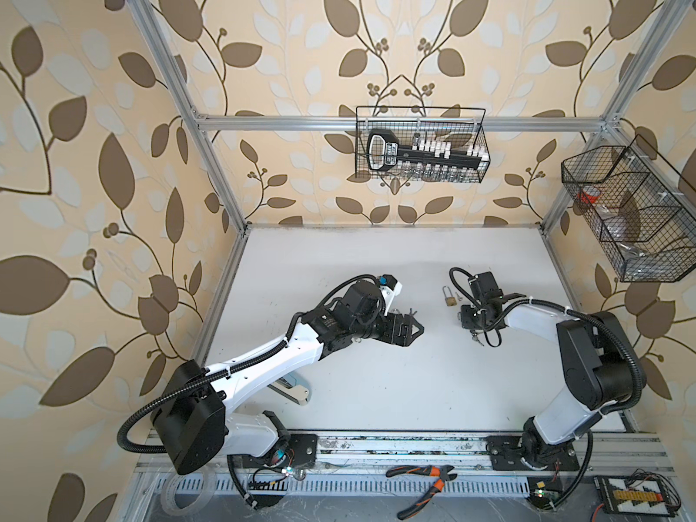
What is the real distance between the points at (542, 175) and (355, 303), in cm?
86.2
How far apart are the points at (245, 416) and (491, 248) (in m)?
0.92
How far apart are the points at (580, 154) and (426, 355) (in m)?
0.68
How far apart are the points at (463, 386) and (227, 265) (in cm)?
90.3
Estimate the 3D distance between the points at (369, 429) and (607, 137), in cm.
103.7
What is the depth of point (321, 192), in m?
1.15
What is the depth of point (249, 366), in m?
0.46
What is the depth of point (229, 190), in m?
1.14
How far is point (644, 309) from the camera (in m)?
0.82
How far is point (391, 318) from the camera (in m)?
0.69
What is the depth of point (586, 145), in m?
1.00
